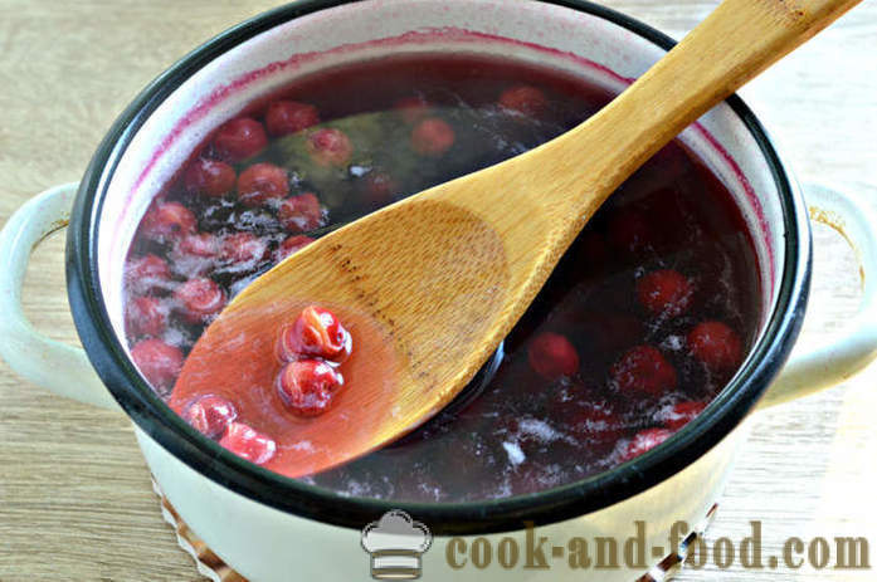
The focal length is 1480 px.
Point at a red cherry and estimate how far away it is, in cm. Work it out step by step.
Location: (644, 372)
Edge pixels: (612, 368), (677, 377)
Size in the image = sqrt((677 - 612)^2 + (377 - 368)^2) = 66 px
True size: about 1.8 cm
Depth = focal length * true size / size in the image = 1480 * 1.8 / 66 = 40.4 cm
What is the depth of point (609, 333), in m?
0.414
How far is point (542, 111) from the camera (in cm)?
46.7
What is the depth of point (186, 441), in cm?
34.0
